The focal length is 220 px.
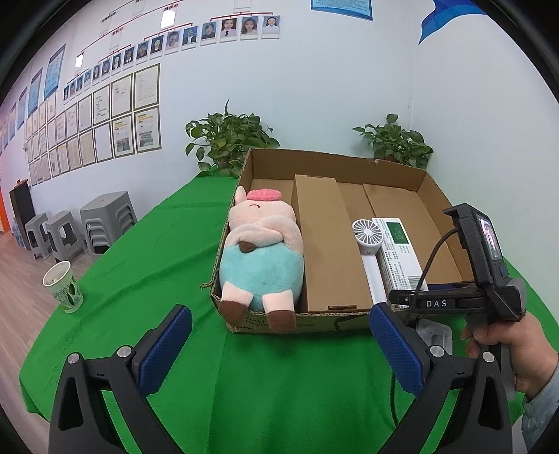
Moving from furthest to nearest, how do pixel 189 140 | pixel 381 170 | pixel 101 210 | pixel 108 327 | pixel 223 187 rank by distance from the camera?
pixel 189 140 > pixel 101 210 > pixel 223 187 > pixel 381 170 > pixel 108 327

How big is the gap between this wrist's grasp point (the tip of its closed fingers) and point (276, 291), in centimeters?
11.7

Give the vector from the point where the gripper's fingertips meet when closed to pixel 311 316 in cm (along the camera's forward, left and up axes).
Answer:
(11.4, -3.6, -5.6)

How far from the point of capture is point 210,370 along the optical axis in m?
0.24

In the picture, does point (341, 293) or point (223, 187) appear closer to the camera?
point (341, 293)

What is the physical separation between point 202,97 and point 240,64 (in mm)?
361

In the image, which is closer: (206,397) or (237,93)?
(206,397)

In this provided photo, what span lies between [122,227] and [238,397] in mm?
1663

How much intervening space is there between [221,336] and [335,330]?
6.58 inches

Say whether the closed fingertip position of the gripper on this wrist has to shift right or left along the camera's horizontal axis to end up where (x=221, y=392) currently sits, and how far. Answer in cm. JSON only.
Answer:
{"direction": "left", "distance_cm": 7.4}

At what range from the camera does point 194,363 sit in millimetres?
243

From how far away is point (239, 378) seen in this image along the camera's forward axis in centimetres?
23.4

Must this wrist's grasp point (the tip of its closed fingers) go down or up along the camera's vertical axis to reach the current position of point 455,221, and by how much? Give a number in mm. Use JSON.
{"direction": "up", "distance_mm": 60}

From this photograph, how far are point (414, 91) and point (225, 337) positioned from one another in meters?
1.68

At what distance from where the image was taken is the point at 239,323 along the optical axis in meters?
0.26

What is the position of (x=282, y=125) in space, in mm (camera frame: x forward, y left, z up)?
(1300, -7, 781)

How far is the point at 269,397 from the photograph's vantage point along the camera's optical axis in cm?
21.5

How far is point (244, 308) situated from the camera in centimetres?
23.0

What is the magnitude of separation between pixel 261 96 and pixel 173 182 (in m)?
0.96

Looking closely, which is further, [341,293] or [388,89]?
[388,89]

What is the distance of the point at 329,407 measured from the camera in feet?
0.66

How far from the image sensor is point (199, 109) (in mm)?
1264

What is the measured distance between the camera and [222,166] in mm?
1125

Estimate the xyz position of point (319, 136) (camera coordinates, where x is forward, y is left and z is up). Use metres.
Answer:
(1.324, -0.259, 0.709)

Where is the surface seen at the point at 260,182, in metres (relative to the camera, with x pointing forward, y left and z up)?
(0.544, 0.054, 0.152)

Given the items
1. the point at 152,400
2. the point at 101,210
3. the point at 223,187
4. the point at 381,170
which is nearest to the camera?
the point at 152,400

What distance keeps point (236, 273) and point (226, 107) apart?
55.62 inches
